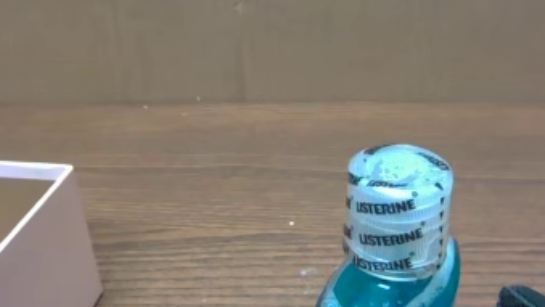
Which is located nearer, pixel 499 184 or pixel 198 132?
pixel 499 184

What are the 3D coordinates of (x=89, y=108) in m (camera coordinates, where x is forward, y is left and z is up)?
(0.639, 0.231, 0.057)

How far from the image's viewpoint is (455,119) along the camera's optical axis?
1.863ft

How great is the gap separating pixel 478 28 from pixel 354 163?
46.3cm

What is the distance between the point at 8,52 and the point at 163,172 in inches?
11.68

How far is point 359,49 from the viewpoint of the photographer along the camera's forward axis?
588 millimetres

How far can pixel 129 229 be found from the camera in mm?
424

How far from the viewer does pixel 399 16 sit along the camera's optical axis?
1.855 feet

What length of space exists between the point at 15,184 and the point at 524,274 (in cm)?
34.1

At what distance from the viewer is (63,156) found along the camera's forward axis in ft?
1.746

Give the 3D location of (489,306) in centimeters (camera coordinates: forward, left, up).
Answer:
(34.2, -13.5, -9.5)

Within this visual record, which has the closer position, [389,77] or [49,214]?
[49,214]

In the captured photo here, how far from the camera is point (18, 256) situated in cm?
25.7

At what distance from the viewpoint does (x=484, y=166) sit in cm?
48.5

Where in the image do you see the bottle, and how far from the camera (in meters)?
(386,304), 0.161 meters

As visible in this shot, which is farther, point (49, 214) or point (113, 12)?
point (113, 12)

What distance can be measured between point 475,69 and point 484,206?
0.695ft

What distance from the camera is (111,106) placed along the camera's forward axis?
64.1 cm
